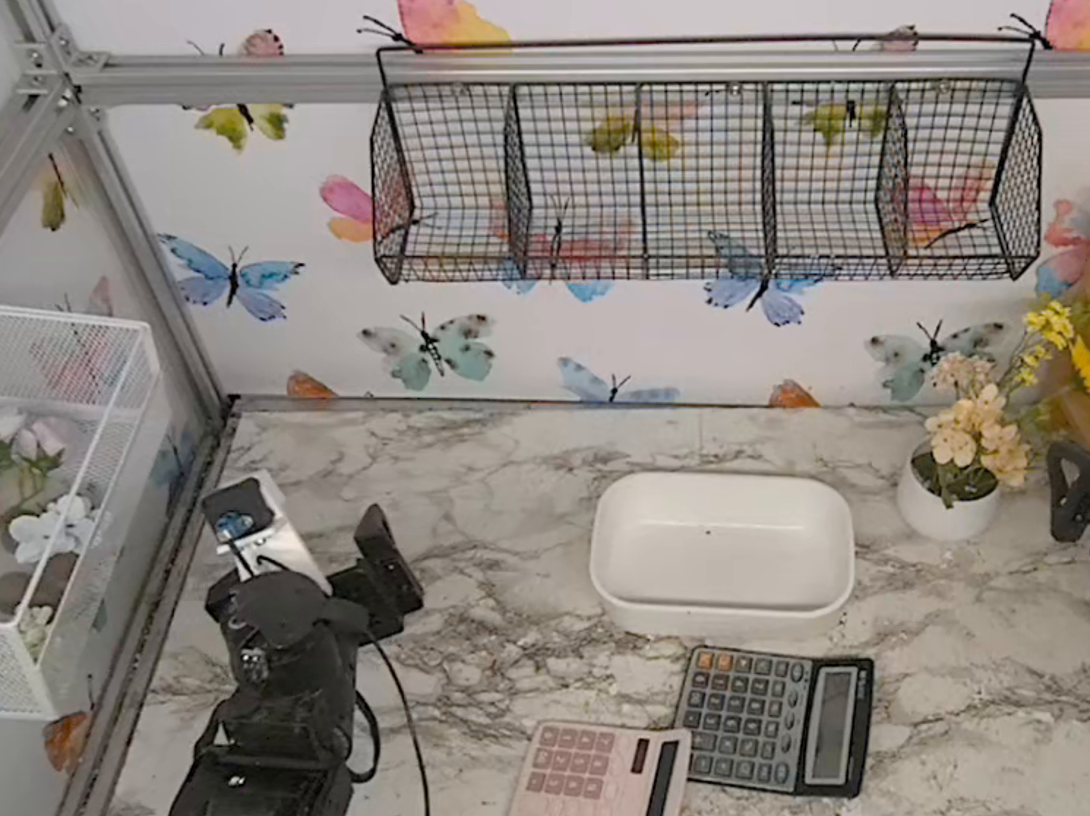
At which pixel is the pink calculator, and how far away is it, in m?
(597, 790), 0.922 m
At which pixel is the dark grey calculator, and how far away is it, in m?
(793, 721), 0.963 m
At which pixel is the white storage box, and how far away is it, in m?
(678, 556), 1.088 m
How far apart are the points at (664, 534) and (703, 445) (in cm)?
13.2
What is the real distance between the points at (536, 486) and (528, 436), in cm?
7.7
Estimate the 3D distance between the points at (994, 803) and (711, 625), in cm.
29.0
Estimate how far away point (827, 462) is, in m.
1.188
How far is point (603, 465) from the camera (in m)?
1.186
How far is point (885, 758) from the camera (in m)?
0.967
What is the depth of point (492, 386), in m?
1.248
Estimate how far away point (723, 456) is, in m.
1.189
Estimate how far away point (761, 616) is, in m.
0.986
